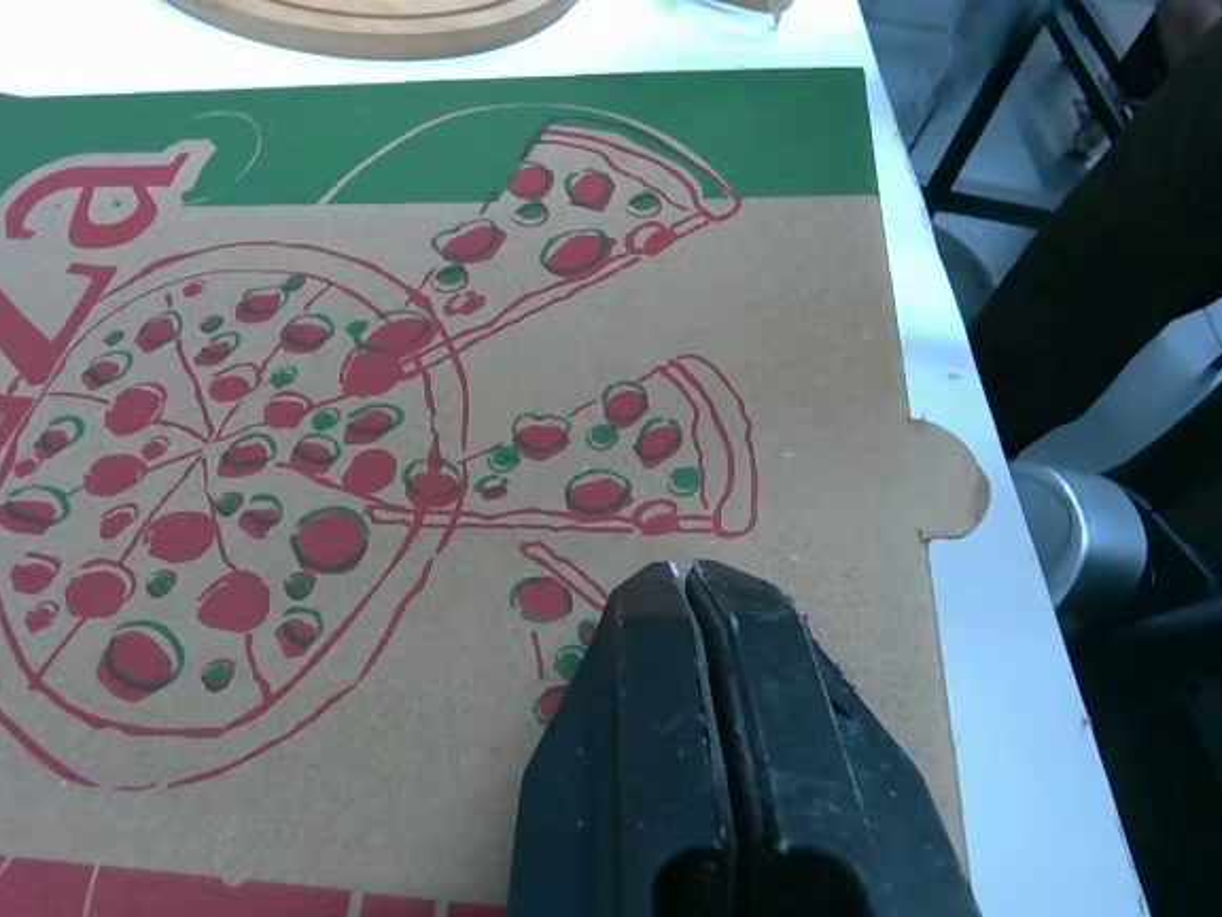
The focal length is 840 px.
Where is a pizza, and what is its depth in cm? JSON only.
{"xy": [177, 552], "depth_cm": 11.4}
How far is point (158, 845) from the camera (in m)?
0.09
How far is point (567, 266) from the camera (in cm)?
14.2
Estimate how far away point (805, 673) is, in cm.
6.9
